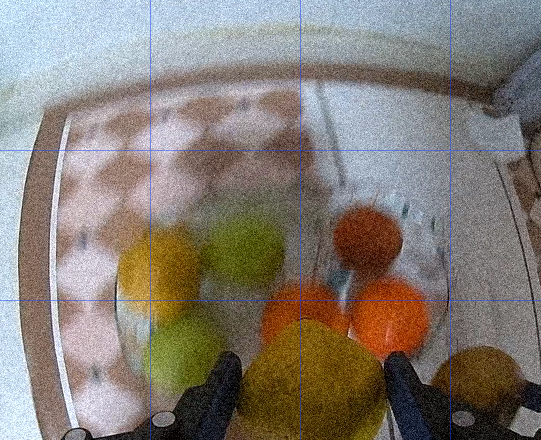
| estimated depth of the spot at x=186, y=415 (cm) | 7.5 |
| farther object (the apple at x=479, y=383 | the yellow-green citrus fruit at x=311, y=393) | apple |
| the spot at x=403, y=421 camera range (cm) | 7.9 |
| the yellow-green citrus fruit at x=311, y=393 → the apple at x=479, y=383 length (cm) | 11.7 |
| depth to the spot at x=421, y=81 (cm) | 36.5 |
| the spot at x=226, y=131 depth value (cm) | 30.8 |
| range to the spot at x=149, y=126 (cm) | 30.5 |
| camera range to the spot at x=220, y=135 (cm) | 30.6 |
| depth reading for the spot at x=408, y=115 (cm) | 34.0 |
